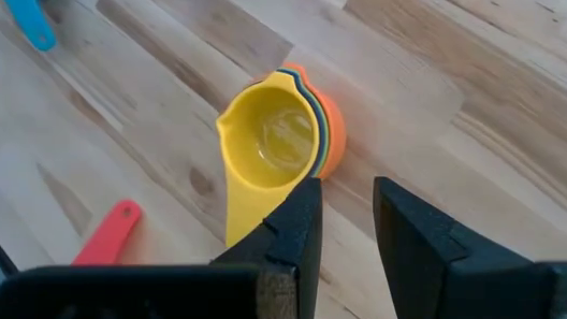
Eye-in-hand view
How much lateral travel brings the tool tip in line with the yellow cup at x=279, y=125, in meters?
Left by 0.041 meters
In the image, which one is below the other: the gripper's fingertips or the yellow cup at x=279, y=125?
The gripper's fingertips
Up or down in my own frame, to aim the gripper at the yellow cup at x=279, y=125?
Down
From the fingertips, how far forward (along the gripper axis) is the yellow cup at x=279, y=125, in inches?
6.4 inches
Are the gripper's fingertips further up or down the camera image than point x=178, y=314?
Up
